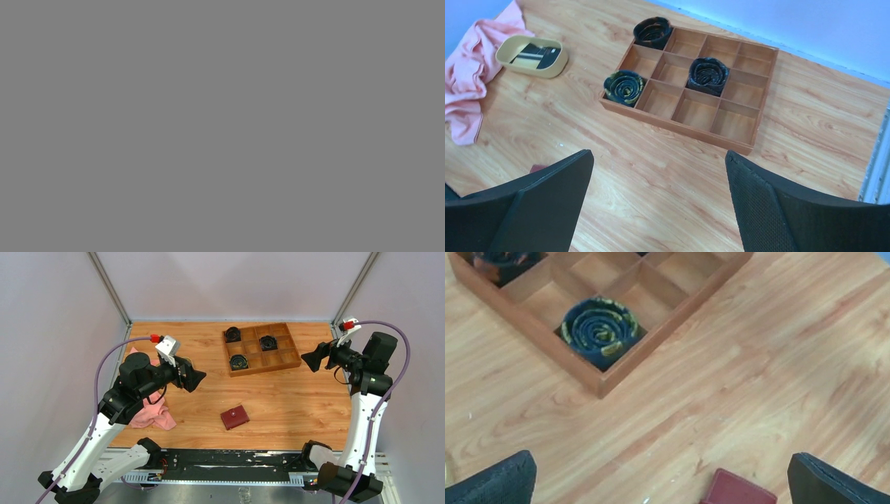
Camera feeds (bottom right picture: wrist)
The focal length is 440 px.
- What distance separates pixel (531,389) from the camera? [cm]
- 52.0 cm.
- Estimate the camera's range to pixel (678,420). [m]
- 0.535 m.
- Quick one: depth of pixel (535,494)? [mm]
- 460 mm.
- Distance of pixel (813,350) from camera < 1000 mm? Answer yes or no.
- Yes.
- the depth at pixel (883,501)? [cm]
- 9.5 cm.
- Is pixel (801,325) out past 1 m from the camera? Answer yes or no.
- No.
